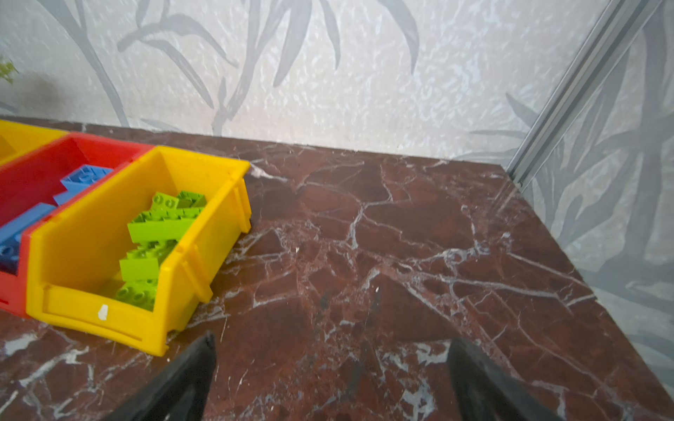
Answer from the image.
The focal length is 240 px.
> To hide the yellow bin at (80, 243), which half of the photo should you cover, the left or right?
left
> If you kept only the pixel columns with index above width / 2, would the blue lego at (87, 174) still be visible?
no
